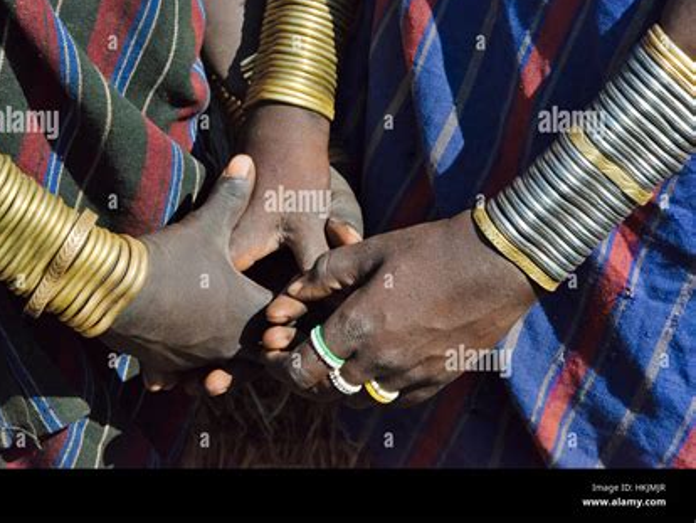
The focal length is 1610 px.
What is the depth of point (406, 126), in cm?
102.8
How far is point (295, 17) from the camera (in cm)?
104.9
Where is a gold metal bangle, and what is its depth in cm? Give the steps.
Pixel: (61, 264)
Opposite edges: (31, 315), (91, 212)
Span in pixels = √((91 - 31)² + (315 - 212)²) = 119 px
True span ≈ 6.9 cm
Distance = focal length × true span / span in pixels = 1610 × 6.9 / 119 = 93.4 cm
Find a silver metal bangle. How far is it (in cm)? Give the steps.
Pixel: (658, 143)
Opposite edges: (606, 111), (686, 158)
Span in pixels = √((686 - 606)² + (158 - 111)²) = 93 px
True span ≈ 5.2 cm
Distance = focal length × true span / span in pixels = 1610 × 5.2 / 93 = 90.0 cm
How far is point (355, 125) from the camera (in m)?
1.08
